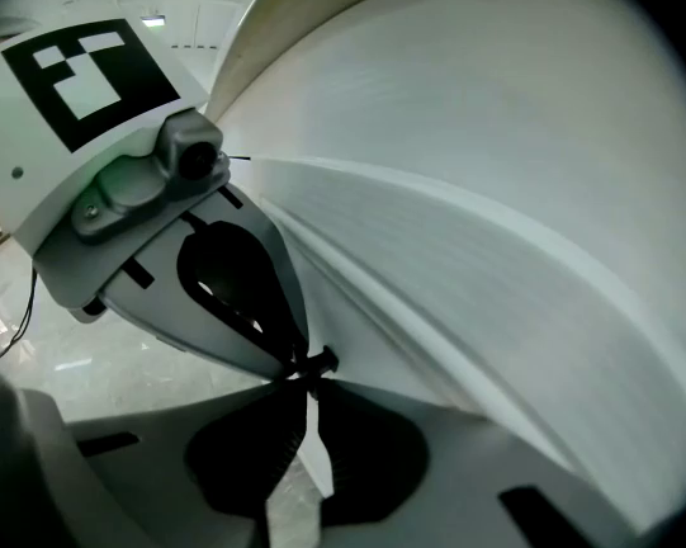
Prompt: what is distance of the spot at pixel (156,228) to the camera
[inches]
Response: Roughly 2.9 in.

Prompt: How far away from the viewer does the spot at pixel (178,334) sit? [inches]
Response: Roughly 3.0 in.

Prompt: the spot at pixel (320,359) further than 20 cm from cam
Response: No.

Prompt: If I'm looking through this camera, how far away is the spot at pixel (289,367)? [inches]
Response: Roughly 4.5 in.

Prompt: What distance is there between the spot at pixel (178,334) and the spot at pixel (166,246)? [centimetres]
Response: Roughly 4.9 cm.

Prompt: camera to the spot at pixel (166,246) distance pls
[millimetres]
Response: Roughly 79 mm.

